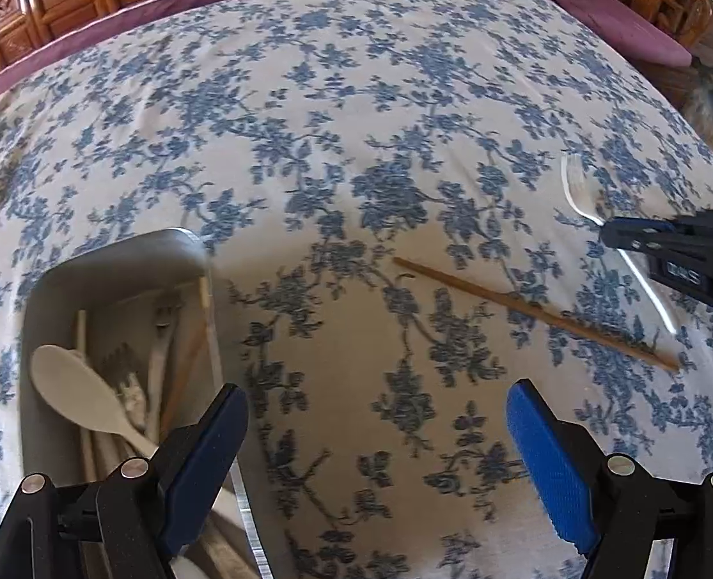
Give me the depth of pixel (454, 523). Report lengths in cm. About 16.6 cm from the camera.
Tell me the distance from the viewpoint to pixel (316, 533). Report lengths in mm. Close to 166 mm.
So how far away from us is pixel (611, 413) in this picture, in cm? It's 18.8 cm away.
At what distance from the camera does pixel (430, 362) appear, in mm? Roughly 206 mm from the viewpoint.
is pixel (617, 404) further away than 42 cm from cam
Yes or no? no
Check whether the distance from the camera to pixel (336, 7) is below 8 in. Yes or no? no
